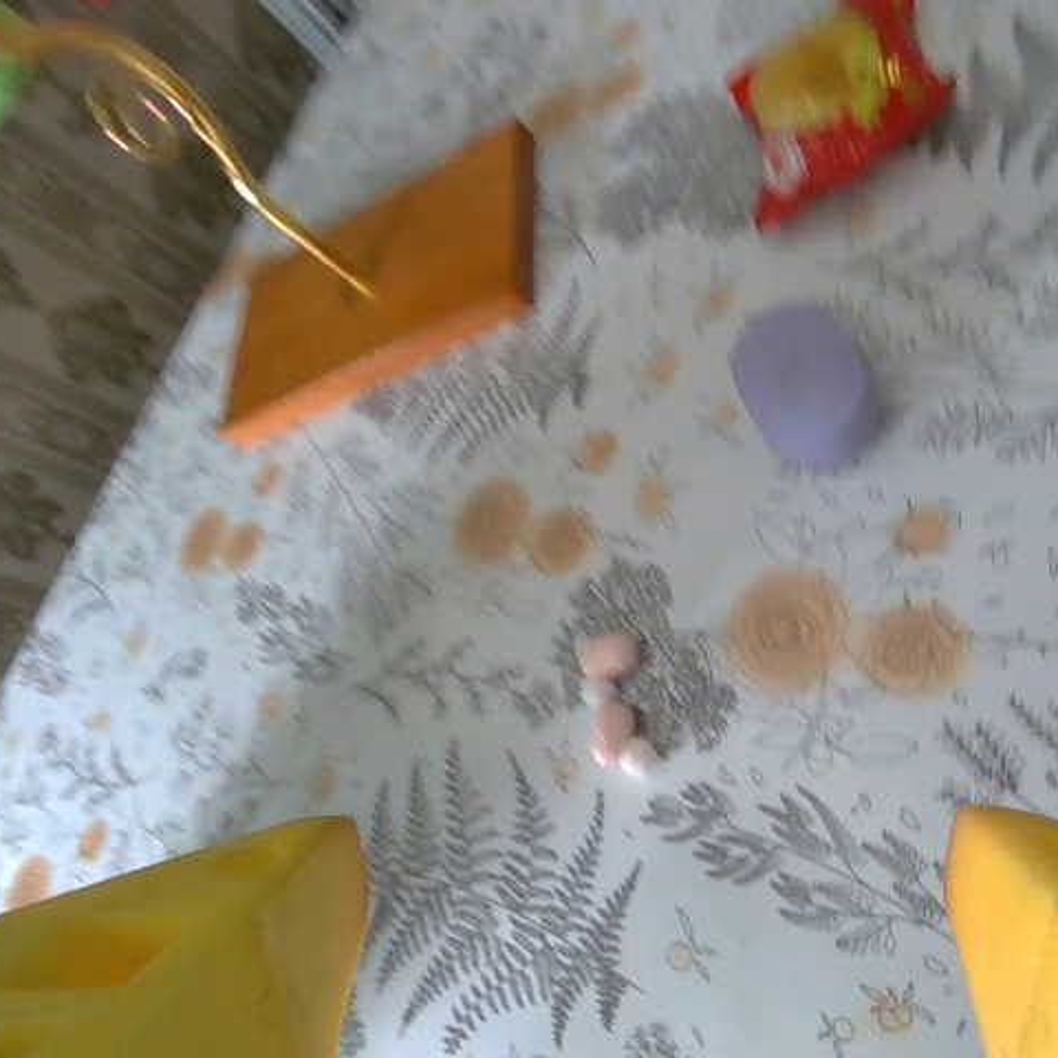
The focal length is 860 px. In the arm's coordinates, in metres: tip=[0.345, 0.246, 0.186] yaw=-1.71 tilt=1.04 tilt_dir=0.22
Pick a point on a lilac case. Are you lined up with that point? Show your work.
Lilac case: at (805, 386)
Spot straight below the gripper: (988, 931)
Gap right in the image ≈ -0.018 m
Gap up in the image ≈ 0.160 m
Image right, in the arm's axes = (cos(yaw), sin(yaw)) = (cos(-1.71), sin(-1.71)) = (-0.139, -0.990)
Image up, in the arm's axes = (-sin(yaw), cos(yaw)) = (0.990, -0.139)
Move = gap right · image right + gap up · image up = -0.018 · (-0.139, -0.990) + 0.160 · (0.990, -0.139) = (0.161, -0.004) m
Target = tip + move = (0.345, 0.246) + (0.161, -0.004) = (0.506, 0.242) m
Distance to move = √(0.161² + (-0.004)²) = 0.161 m
Lined up (within 0.02 m)? 0.161 ≥ 0.02, so no
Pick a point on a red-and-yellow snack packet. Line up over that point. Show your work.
Red-and-yellow snack packet: at (838, 78)
Spot straight below the gripper: (988, 931)
Gap right in the image ≈ 0.011 m, ignoring height (the point only appears left of the landing spot because of the viewpoint)
Gap up in the image ≈ 0.293 m
Image right, in the arm's axes = (cos(yaw), sin(yaw)) = (cos(-1.71), sin(-1.71)) = (-0.139, -0.990)
Image up, in the arm's axes = (-sin(yaw), cos(yaw)) = (0.990, -0.139)
Move = gap right · image right + gap up · image up = 0.011 · (-0.139, -0.990) + 0.293 · (0.990, -0.139) = (0.289, -0.052) m
Target = tip + move = (0.345, 0.246) + (0.289, -0.052) = (0.634, 0.194) m
Distance to move = √(0.289² + (-0.052)²) = 0.294 m
Lined up to begin with (within 0.02 m)? 0.294 ≥ 0.02, so no
